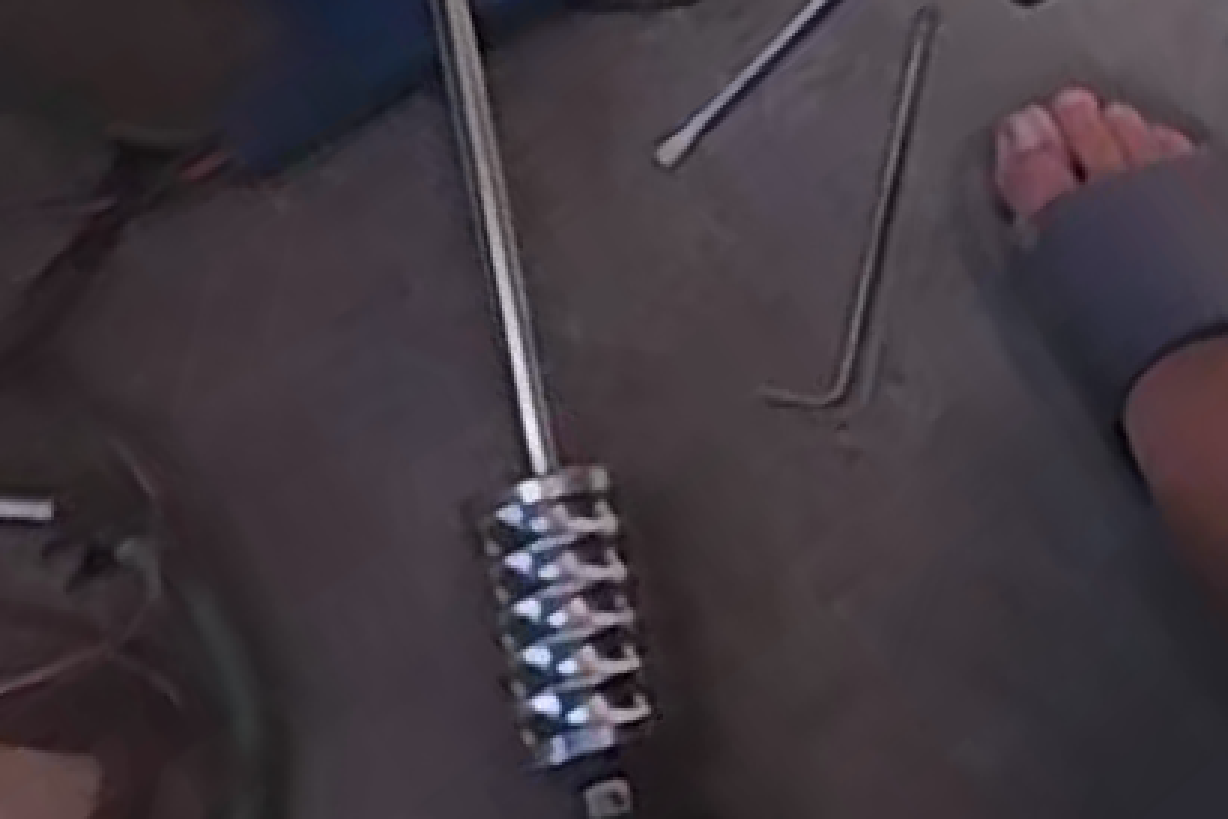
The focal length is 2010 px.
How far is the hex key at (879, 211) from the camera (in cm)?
81.0
